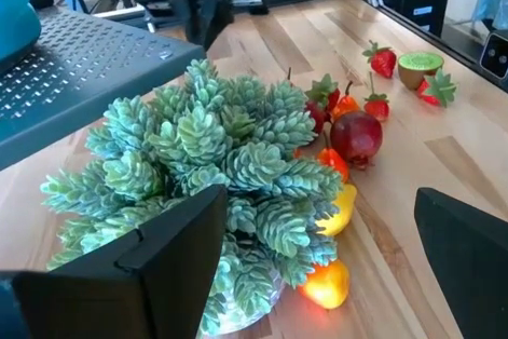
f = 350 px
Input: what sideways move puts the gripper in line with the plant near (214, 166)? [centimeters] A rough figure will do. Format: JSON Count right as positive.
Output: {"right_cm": -4}
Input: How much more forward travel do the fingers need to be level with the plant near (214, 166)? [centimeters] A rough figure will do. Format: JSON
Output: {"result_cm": 4}
